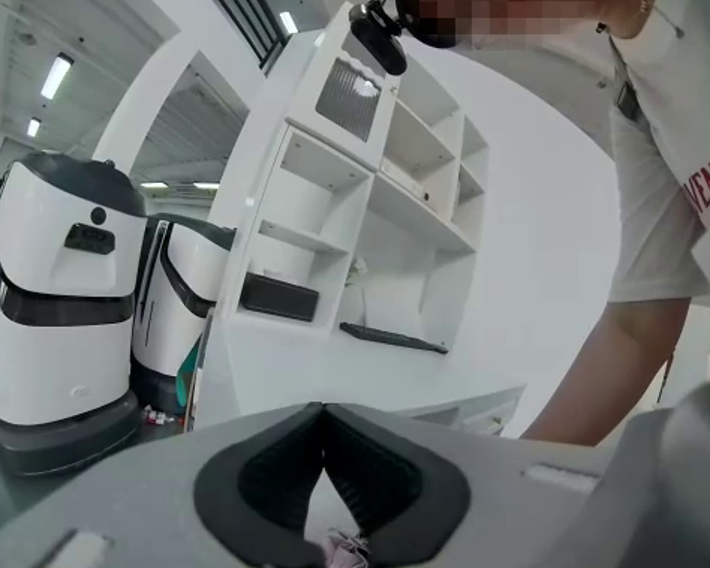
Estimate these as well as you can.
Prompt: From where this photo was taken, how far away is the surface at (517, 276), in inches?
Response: It's about 37.2 inches away.

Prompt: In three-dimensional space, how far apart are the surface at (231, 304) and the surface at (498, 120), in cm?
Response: 172.9 centimeters

